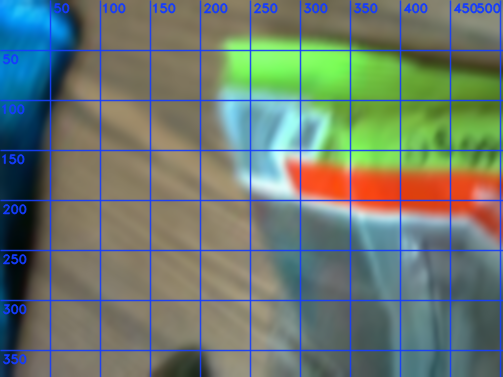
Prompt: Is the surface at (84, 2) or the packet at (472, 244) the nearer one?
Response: The packet at (472, 244)

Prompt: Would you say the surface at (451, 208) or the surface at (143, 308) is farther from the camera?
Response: The surface at (143, 308)

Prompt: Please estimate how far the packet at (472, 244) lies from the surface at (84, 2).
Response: 0.158 m

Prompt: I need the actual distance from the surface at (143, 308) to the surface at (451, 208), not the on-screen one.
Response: 0.142 m

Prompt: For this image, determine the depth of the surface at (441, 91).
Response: 0.150 m

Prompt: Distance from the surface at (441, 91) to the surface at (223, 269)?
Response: 0.092 m

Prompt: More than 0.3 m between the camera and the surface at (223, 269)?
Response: No

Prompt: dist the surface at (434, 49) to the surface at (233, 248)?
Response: 0.087 m

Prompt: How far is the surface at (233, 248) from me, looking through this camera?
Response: 0.207 m

